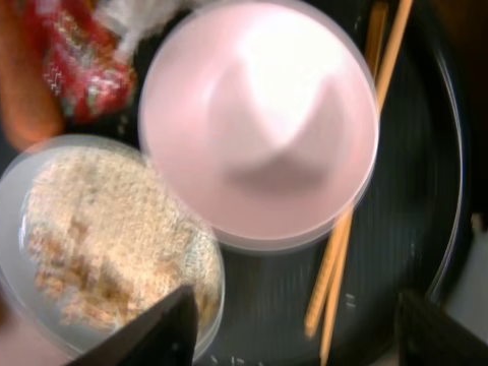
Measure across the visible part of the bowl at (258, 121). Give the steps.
Actual span: about 12.2 cm
Edges: (178, 27), (347, 204)
Span in the image = sqrt((347 - 178)^2 + (204 - 27)^2) = 245 px
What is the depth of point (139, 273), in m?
0.250
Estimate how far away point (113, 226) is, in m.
0.244
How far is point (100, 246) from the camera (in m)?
0.250
